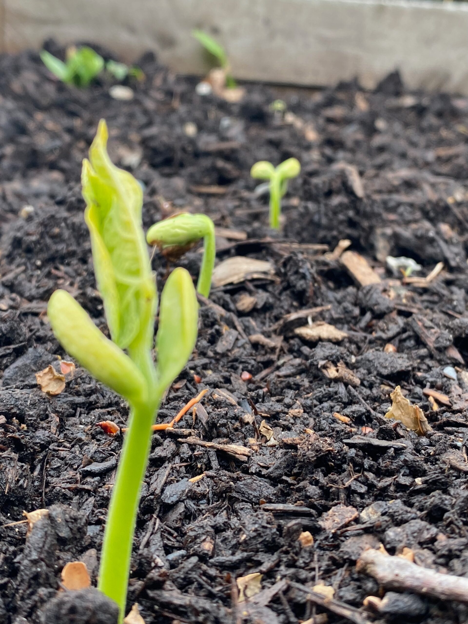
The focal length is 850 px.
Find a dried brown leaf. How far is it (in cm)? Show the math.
Location: (241, 270)
Edges: (213, 274), (273, 266)
Size in the image = sqrt((273 - 213)**2 + (274 - 266)**2) = 61 px
Actual size ~ 1.9 cm
Depth = focal length * actual size / size in the image = 850 * 1.9 / 61 = 26.5 cm
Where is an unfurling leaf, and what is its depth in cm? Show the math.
Location: (118, 245)
Edges: (100, 121), (135, 341)
Size in the image = sqrt((135 - 100)**2 + (341 - 121)**2) = 223 px
Actual size ~ 4.1 cm
Depth = focal length * actual size / size in the image = 850 * 4.1 / 223 = 15.6 cm
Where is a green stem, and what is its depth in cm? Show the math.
Location: (207, 260)
Edges: (203, 296), (210, 219)
Size in the image = sqrt((210 - 203)**2 + (296 - 219)**2) = 77 px
Actual size ~ 2.2 cm
Depth = focal length * actual size / size in the image = 850 * 2.2 / 77 = 24.3 cm
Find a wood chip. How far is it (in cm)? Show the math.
Location: (223, 447)
Edges: (178, 439), (251, 454)
Size in the image = sqrt((251 - 178)**2 + (454 - 439)**2) = 75 px
Actual size ~ 1.8 cm
Depth = focal length * actual size / size in the image = 850 * 1.8 / 75 = 20.4 cm
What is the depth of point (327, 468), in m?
0.20
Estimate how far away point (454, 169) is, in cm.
35.5
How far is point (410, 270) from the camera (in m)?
0.28
